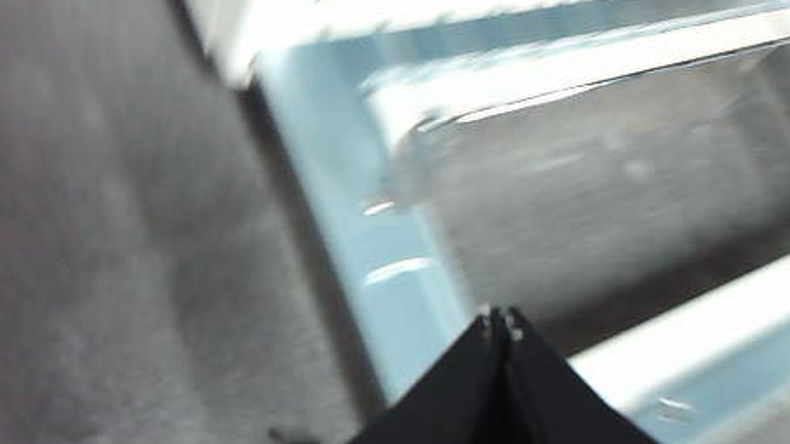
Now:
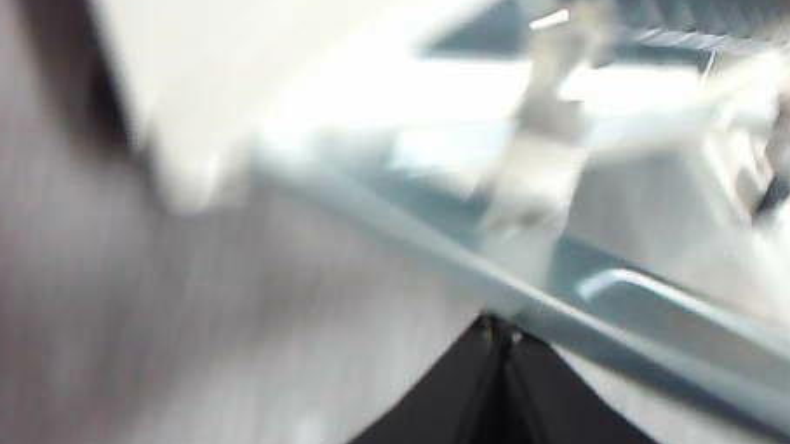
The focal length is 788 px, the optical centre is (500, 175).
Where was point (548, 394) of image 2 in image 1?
on the gripper
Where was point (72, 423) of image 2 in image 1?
[236, 217]
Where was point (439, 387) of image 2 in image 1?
on the gripper
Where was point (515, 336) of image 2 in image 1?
on the gripper
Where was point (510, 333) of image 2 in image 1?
on the gripper
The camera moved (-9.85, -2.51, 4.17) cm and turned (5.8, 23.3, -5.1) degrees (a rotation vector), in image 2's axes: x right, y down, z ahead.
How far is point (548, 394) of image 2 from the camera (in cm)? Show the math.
Same point in image 1: it moves with the camera, so can't triangulate
Estimated depth ≈ 9.8 cm
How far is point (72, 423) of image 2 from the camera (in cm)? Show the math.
Same point in image 1: (236, 217)
Lens distortion: small
Corrected for the turn = (236, 217) rotated by (-5.8, -23.3, 5.1) degrees = (-219, 274)
Disparity in x = -219 - 72 = -291 px
Pixels from centre = -219 - 500 = -719 px
Depth = (focal length × move right - pixels from centre × move ahead) / disparity = (788 × (-9.85) - (-719) × 4.17) / (-291) = (-7761.8 - (-2998.23)) / (-291) = -4763.57 / (-291) = 16.4 cm
